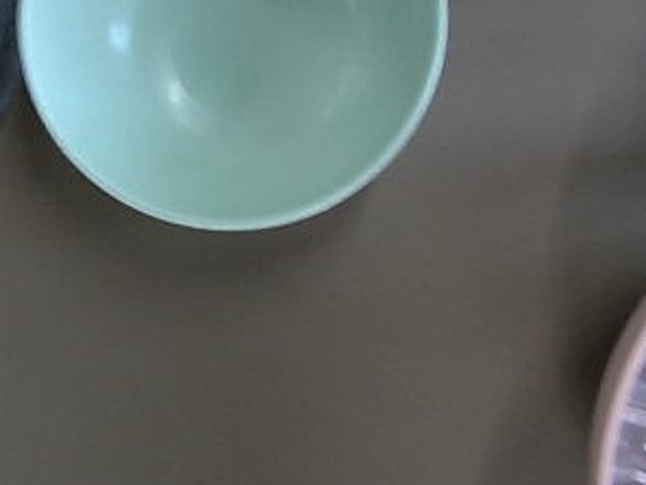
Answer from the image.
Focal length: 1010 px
Input: I'd like to know the distance between the spot at <70, 262> and the spot at <518, 157>. Give it in centimeters. A rough figure will do.
Output: Around 17 cm.
Input: I need to know if the spot at <318, 140> is closer than 80 cm to the camera. Return a boolean.
Output: true
Input: depth from camera for the spot at <70, 262>
Give it in centimeters. A rough figure will do.
Output: It's roughly 37 cm from the lens.
Input: Find out if the spot at <142, 457> is farther than 50 cm from the camera
Return a boolean.
Output: false
Input: If I'm looking through this camera, how far away is the spot at <46, 44>? Give it in centimeters. A rough figure will do.
Output: 33 cm, roughly.
Input: Let me know the depth of the spot at <518, 157>. Give it in centimeters. A rough figure will do.
Output: 37 cm or so.
Input: Give me the depth of the spot at <183, 336>. Give it in centimeters. A rough figure will do.
Output: Estimated at 37 cm.
